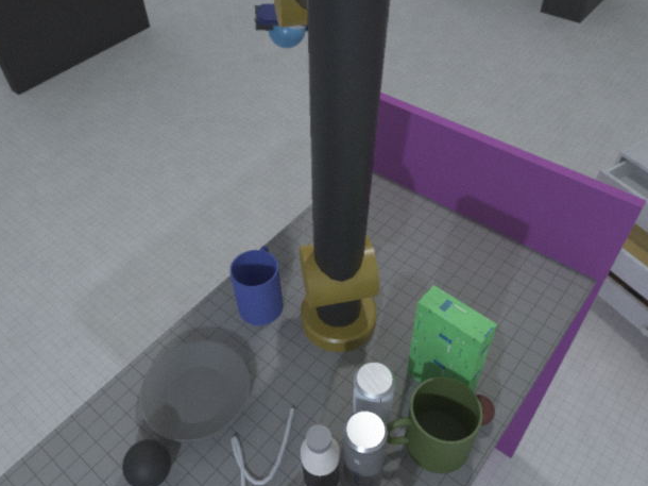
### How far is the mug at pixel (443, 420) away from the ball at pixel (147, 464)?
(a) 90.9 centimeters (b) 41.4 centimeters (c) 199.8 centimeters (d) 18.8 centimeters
(b)

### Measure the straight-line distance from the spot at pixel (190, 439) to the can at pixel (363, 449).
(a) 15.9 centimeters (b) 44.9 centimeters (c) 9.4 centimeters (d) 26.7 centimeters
(d)

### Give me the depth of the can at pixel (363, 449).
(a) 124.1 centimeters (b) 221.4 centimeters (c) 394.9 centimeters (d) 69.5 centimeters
(d)

